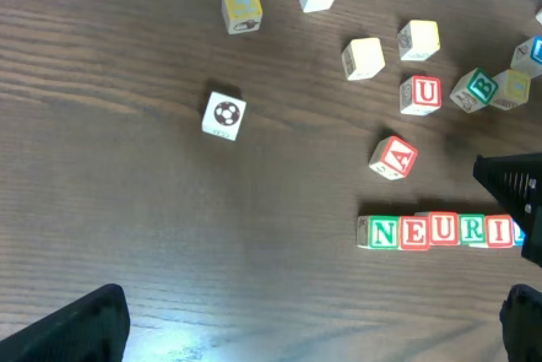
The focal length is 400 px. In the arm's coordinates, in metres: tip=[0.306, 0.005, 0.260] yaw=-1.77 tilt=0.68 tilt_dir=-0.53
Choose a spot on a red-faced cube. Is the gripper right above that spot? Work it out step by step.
Red-faced cube: pixel (422, 87)
Spot straight below the gripper: (231, 258)
Error right in the picture ≈ 0.174 m
Error up in the picture ≈ 0.165 m
Picture right, in the arm's axes = (cos(yaw), sin(yaw)) = (cos(-1.77), sin(-1.77)) = (-0.198, -0.980)
Picture up, in the arm's axes = (-sin(yaw), cos(yaw)) = (0.980, -0.198)
Move = error right · picture right + error up · picture up = 0.174 · (-0.198, -0.980) + 0.165 · (0.980, -0.198) = (0.127, -0.203) m
New position = tip + move = (0.306, 0.005) + (0.127, -0.203) = (0.433, -0.198) m
Distance to move = √(0.127² + (-0.203)²) = 0.239 m
Lined up (within 0.02 m)? 0.239 ≥ 0.02, so no
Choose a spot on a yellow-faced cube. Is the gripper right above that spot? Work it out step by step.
Yellow-faced cube: pixel (242, 9)
Spot straight below the gripper: (231, 258)
Error right in the picture ≈ -0.003 m
Error up in the picture ≈ 0.219 m
Picture right, in the arm's axes = (cos(yaw), sin(yaw)) = (cos(-1.77), sin(-1.77)) = (-0.198, -0.980)
Picture up, in the arm's axes = (-sin(yaw), cos(yaw)) = (0.980, -0.198)
Move = error right · picture right + error up · picture up = -0.003 · (-0.198, -0.980) + 0.219 · (0.980, -0.198) = (0.215, -0.040) m
New position = tip + move = (0.306, 0.005) + (0.215, -0.040) = (0.521, -0.035) m
Distance to move = √(0.215² + (-0.040)²) = 0.219 m
Lined up (within 0.02 m)? 0.219 ≥ 0.02, so no
